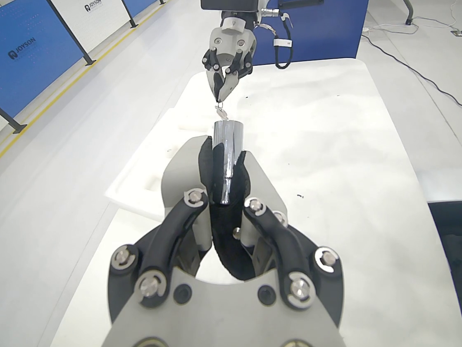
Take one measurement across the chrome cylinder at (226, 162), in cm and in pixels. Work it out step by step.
Actual size ~ 5.3 cm
Endpoints: (225, 204), (228, 120)
Apparent size = sqrt((228 - 225)**2 + (204 - 120)**2) = 84 px
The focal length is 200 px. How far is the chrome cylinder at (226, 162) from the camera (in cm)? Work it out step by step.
Distance from the camera = focal length * actual size / apparent size = 200 * 5.3 / 84 = 12.6 cm
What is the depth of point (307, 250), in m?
0.08
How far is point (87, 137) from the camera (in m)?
1.75
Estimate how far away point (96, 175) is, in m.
1.41
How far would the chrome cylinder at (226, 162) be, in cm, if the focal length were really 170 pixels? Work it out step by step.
Distance from the camera = focal length * actual size / apparent size = 170 * 5.3 / 84 = 10.7 cm
